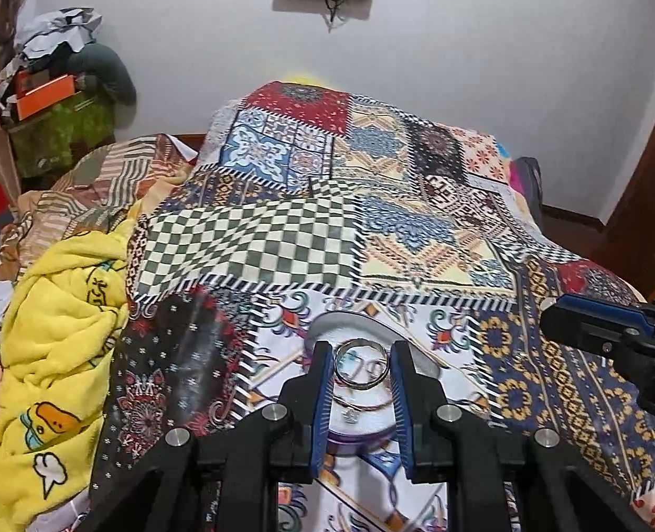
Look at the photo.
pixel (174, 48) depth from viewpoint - 1.13 metres.
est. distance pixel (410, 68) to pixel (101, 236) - 1.39 metres.
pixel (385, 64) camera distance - 1.23 metres.
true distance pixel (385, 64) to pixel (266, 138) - 0.98 metres.
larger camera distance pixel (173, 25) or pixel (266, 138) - Pixel (173, 25).
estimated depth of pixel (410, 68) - 1.24 metres.
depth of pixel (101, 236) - 0.39 metres.
